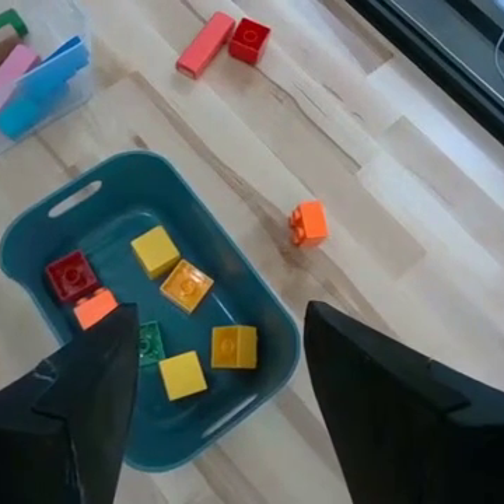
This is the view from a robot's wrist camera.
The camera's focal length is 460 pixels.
[request] If the orange block at pixel (308, 224) is going to bump into the yellow block at pixel (181, 368) by moving sideways, it has to move which way in the picture, right or left?
[reply] Left.
[request] Told to pick the object farther left in the photo, which should the robot choose: the yellow block at pixel (181, 368) or the orange block at pixel (308, 224)?
[reply] The yellow block.
[request] Moving sideways at a steady speed, the teal rectangular plastic tray at pixel (130, 195) would exit the picture quickest by heading which way, right or left?
[reply] Left.
